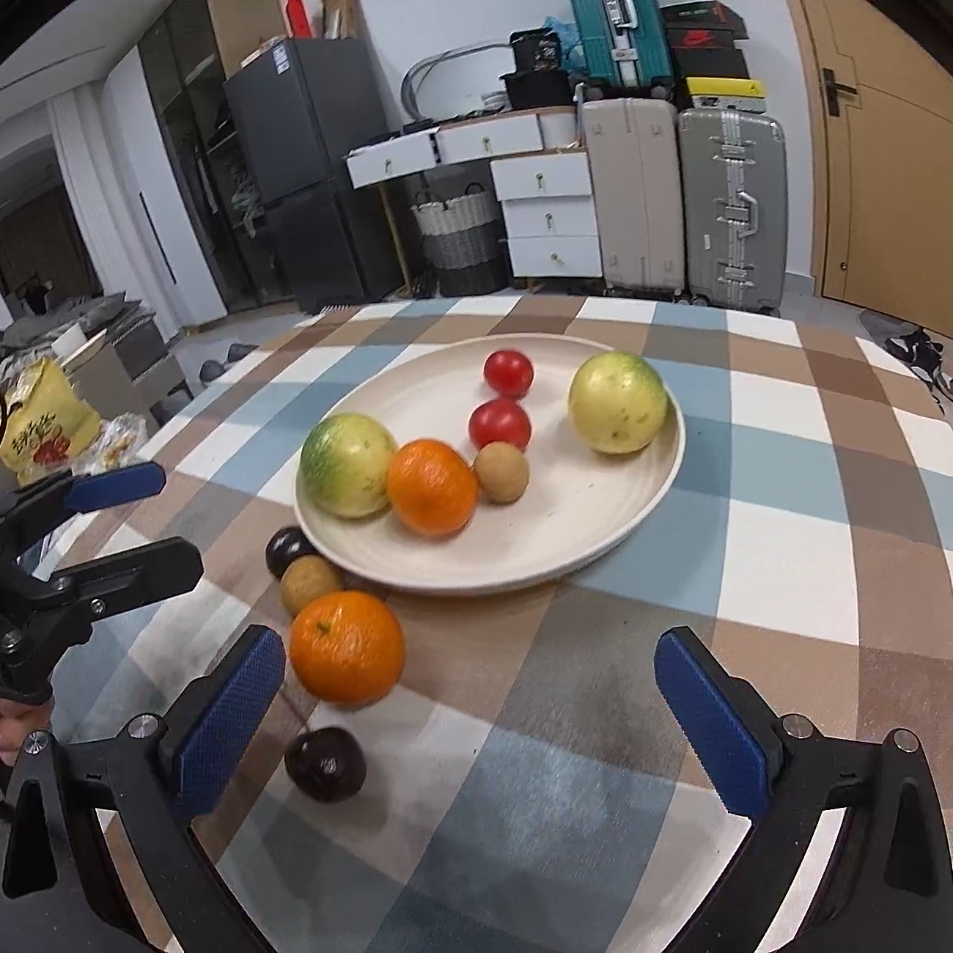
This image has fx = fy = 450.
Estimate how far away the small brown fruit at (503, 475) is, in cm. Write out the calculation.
Actual span ≈ 3.1 cm
Edge pixels: (493, 442), (512, 503)
Span in the image = √((512 - 493)² + (503 - 442)²) = 64 px
Distance from the camera = focal length · actual span / span in the image = 450 · 3.1 / 64 = 21.8 cm
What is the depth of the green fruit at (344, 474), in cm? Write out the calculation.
Actual span ≈ 5.4 cm
Edge pixels: (339, 518), (353, 412)
Span in the image = √((353 - 339)² + (518 - 412)²) = 107 px
Distance from the camera = focal length · actual span / span in the image = 450 · 5.4 / 107 = 22.7 cm
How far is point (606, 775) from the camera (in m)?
0.128
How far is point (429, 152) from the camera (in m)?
1.362
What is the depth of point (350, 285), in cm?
193.7
